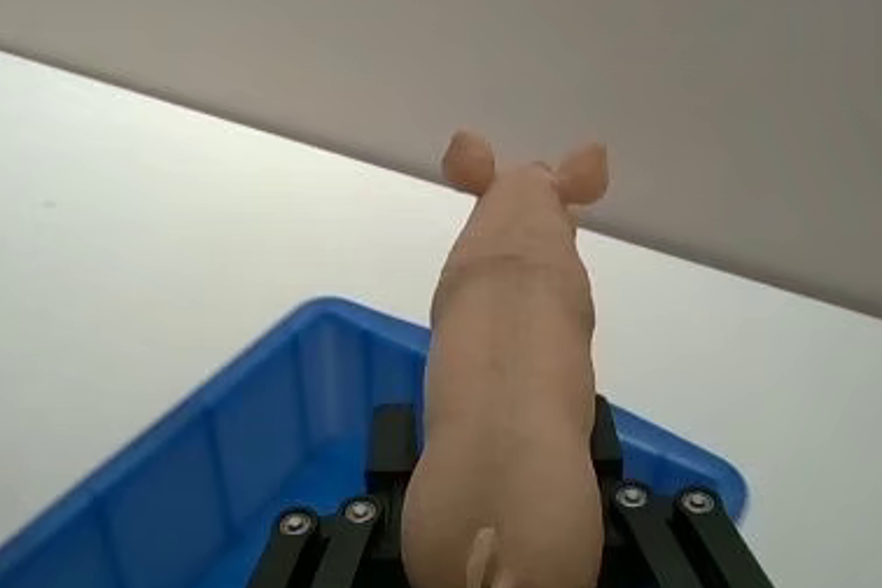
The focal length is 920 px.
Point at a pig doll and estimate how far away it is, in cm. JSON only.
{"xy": [500, 500], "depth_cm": 14.2}
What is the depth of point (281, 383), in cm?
34.9
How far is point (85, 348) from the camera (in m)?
0.443
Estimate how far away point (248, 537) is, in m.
0.346
